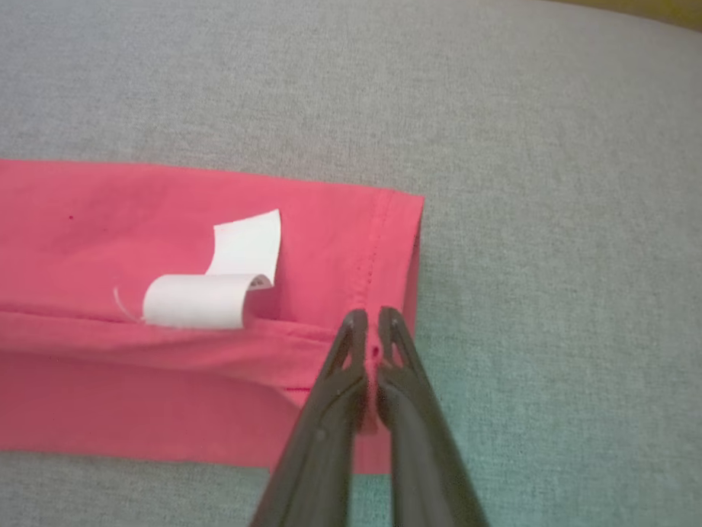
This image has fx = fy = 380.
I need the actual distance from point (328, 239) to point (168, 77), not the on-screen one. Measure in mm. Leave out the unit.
155
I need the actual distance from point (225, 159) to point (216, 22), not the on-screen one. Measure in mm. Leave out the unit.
118
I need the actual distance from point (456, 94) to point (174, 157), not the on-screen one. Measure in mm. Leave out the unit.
155
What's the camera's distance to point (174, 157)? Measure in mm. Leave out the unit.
190
